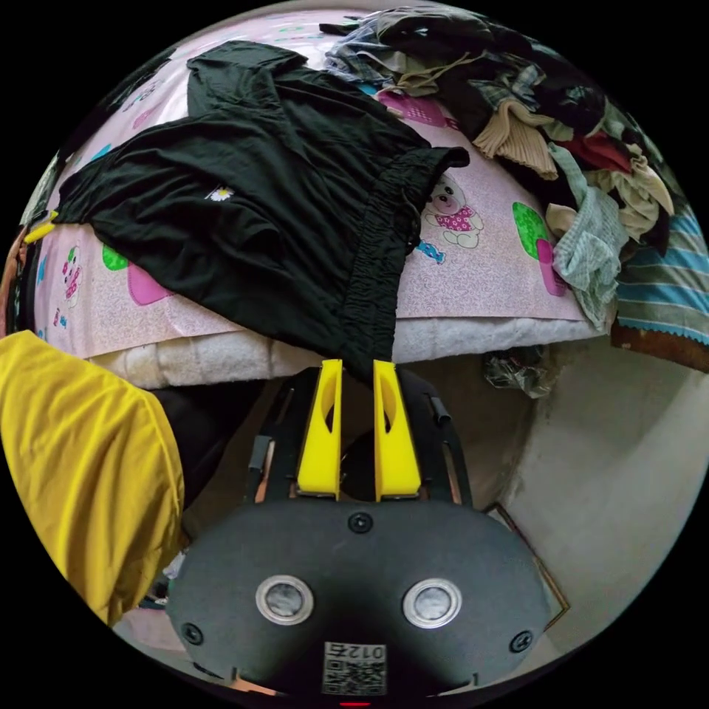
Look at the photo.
<question>farther from camera: point (x=463, y=266) than the gathered waistband at pixel (x=377, y=258)? Reply YES or NO.</question>
<answer>YES</answer>
<question>Camera-to-point (x=396, y=347) range, in cm? A rough figure will do.</question>
<answer>21</answer>
<question>What distance separates point (x=385, y=295) from the camera, in cm? A rough figure will do.</question>
<answer>19</answer>
<question>distance from camera to the pants at pixel (x=243, y=199), in cm? A rough figure will do.</question>
<answer>15</answer>
<question>How far away from the viewer does point (x=328, y=474) sit, in cm? A rough figure will do.</question>
<answer>6</answer>
